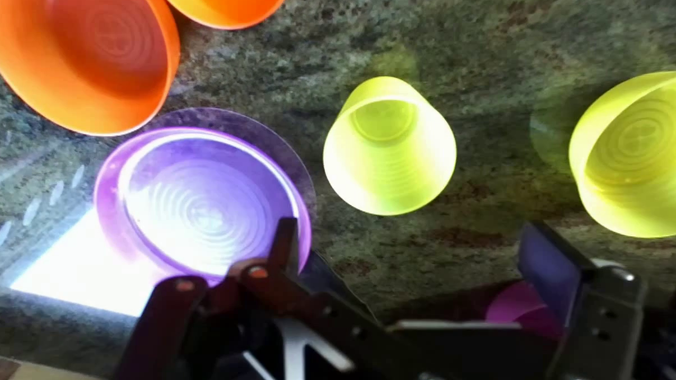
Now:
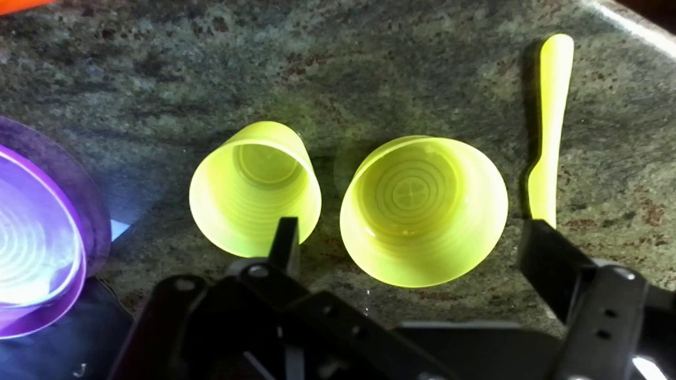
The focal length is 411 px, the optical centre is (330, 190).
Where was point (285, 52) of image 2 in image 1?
[506, 2]
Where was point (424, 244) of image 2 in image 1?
[652, 191]
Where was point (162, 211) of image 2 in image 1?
hidden
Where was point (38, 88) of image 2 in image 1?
[262, 77]
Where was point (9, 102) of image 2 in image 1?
[237, 94]
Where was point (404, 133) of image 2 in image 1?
[635, 72]
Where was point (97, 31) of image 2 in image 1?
[316, 13]
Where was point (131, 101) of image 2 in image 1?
[347, 78]
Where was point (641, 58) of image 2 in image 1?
out of view
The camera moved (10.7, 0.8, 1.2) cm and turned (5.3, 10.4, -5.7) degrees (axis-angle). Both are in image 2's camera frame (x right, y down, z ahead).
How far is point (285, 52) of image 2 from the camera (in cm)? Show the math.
In image 1: (506, 2)
Lens distortion: small
With the camera's turn undone = (506, 2) rotated by (-5.3, -10.4, 5.7) degrees = (433, 69)
Parallax in x = 433 - 285 = 148 px
Pixels from centre = 433 - 330 = 103 px
Depth = (focal length · move right - pixels from centre · move ahead) / parallax = (411 · 10.7 - 103 · 1.2) / 148 = (4397.7 - 123.6) / 148 = 4274.1 / 148 = 28.9 cm
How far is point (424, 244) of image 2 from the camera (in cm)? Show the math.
In image 1: (652, 191)
Lens distortion: small
With the camera's turn undone = (652, 191) rotated by (-5.3, -10.4, 5.7) degrees = (544, 252)
Parallax in x = 544 - 424 = 120 px
Pixels from centre = 544 - 330 = 214 px
Depth = (focal length · move right - pixels from centre · move ahead) / parallax = (411 · 10.7 - 214 · 1.2) / 120 = (4397.7 - 256.8) / 120 = 4140.9 / 120 = 34.5 cm
